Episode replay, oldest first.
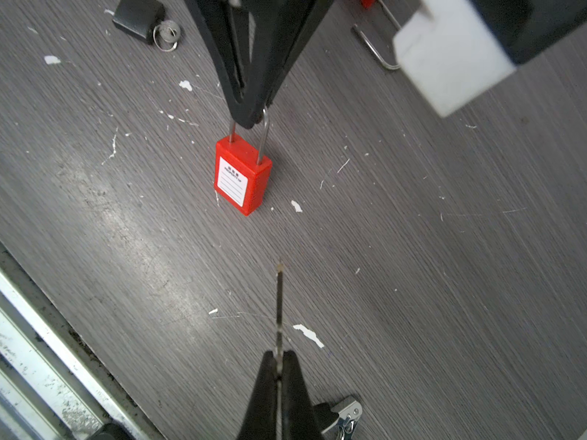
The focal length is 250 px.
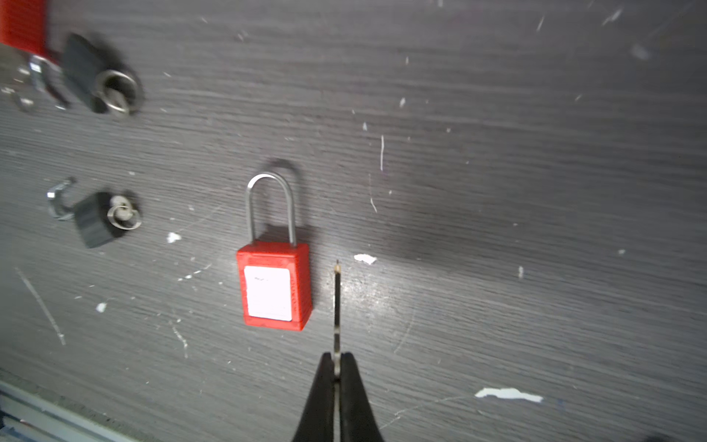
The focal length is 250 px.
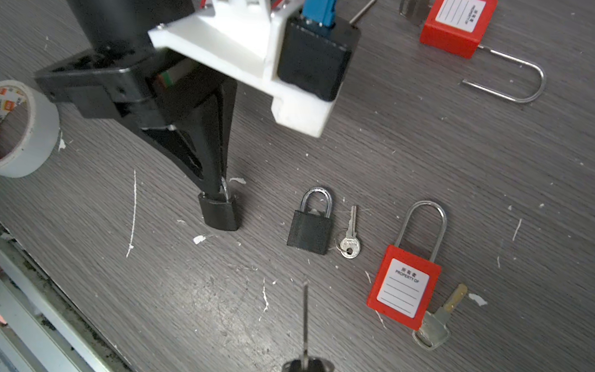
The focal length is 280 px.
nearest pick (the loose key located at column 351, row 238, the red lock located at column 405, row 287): the red lock
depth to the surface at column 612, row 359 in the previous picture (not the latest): 12.9cm
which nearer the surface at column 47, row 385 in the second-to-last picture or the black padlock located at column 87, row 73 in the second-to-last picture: the black padlock located at column 87, row 73 in the second-to-last picture
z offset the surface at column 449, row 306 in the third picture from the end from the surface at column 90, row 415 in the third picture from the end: 6.0cm
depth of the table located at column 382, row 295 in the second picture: 15.0cm
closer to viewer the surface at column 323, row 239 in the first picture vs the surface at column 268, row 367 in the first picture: the surface at column 268, row 367 in the first picture
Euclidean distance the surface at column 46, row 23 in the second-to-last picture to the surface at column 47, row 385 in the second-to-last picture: 31.5cm
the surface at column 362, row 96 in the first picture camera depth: 23.6cm
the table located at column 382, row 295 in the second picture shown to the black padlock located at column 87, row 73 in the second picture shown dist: 21.6cm
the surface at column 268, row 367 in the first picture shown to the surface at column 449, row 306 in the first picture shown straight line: 24.0cm
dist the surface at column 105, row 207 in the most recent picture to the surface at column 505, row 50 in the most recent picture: 38.5cm
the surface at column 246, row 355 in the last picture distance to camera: 22.0cm
